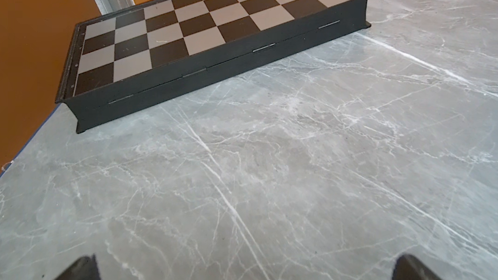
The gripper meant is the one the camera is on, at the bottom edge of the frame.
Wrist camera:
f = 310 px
* **the black-and-grey checkered board @ [176, 28] ahead of fingertips along the gripper's axis:** 260 mm.
* **the black-and-grey checkered board @ [176, 28] lateral offset from jaws:** Left 76 mm.
